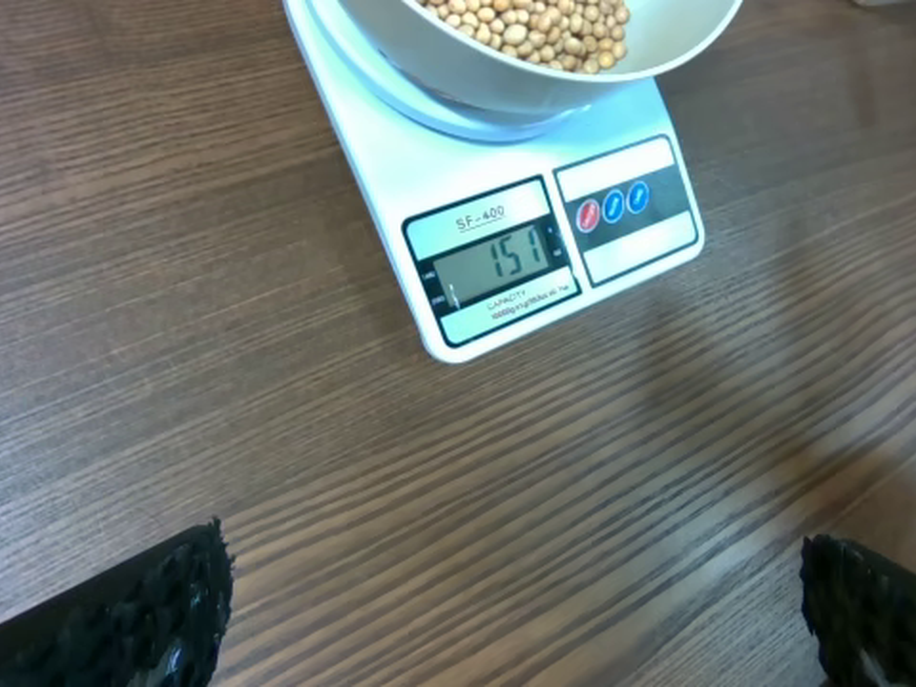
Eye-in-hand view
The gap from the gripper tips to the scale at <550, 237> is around 8 inches.
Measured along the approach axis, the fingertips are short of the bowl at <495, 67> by 5 inches.
